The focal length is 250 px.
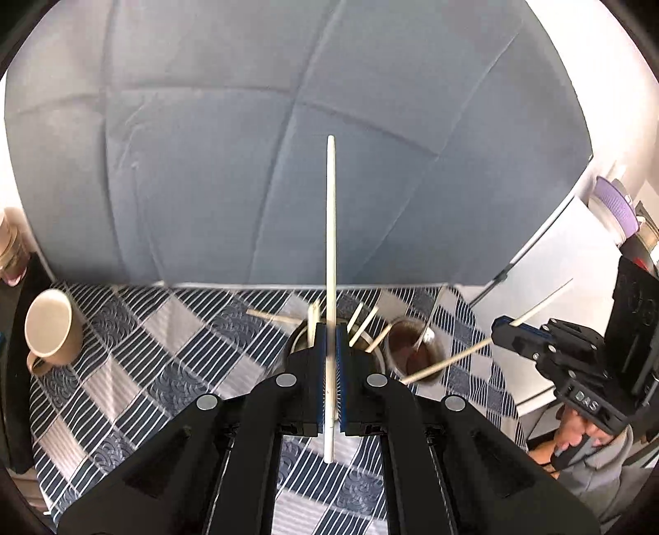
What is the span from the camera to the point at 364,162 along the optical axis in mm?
275

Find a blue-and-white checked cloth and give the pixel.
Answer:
(136, 358)

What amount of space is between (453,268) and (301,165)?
0.478 m

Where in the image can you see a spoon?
(429, 319)

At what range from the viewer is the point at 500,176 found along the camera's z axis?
0.348 meters

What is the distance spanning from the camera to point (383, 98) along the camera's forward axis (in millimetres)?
213

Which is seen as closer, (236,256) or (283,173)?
(283,173)

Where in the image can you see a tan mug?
(47, 329)

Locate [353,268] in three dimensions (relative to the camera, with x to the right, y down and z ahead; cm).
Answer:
(4.3, -0.5, 45.2)

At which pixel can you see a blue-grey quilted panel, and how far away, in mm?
[288, 144], 233 mm

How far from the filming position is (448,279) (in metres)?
0.624

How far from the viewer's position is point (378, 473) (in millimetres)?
290

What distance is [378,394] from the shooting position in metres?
0.071

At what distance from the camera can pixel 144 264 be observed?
298mm

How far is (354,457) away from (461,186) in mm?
445

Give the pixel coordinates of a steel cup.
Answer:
[298,336]

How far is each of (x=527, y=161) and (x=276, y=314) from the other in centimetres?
53.7

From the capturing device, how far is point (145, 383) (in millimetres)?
249

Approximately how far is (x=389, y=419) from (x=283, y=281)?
383 mm

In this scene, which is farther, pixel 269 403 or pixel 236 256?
pixel 236 256

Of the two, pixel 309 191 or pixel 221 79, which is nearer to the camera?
pixel 221 79

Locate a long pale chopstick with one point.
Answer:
[330,226]

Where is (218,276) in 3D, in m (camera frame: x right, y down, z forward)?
(-0.174, 0.010, 0.373)
